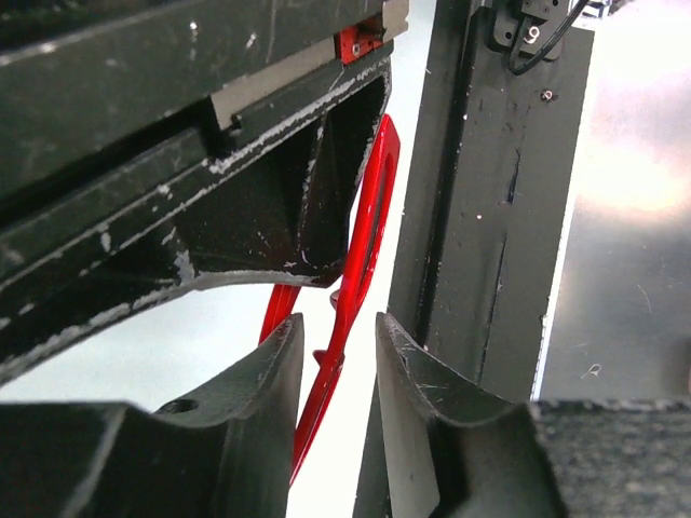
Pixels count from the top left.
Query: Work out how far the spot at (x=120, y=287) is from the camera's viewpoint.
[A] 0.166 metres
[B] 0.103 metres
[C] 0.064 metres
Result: [C] 0.064 metres
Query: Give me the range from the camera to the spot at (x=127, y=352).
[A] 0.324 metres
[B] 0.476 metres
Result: [A] 0.324 metres
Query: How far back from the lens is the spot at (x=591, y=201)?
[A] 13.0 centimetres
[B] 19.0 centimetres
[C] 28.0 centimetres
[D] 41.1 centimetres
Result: [D] 41.1 centimetres
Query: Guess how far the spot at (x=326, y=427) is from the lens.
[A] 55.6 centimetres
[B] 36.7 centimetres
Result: [B] 36.7 centimetres
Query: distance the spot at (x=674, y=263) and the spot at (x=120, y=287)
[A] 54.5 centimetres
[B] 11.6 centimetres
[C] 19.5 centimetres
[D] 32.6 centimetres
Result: [A] 54.5 centimetres
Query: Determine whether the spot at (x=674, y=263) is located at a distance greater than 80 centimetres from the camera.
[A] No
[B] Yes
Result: [A] No
